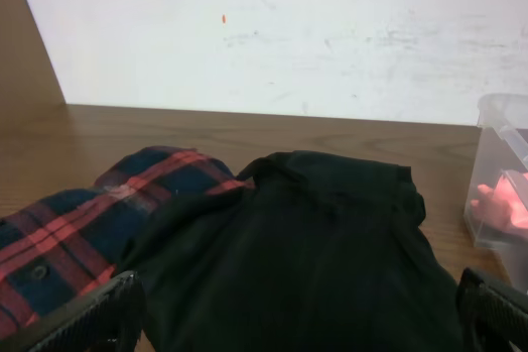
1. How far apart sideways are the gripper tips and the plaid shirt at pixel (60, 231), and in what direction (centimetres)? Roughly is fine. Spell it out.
left nineteen centimetres
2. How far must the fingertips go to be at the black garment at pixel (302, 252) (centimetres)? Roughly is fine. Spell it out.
eighteen centimetres
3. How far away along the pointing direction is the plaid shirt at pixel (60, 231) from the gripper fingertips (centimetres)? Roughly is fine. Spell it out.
fifteen centimetres
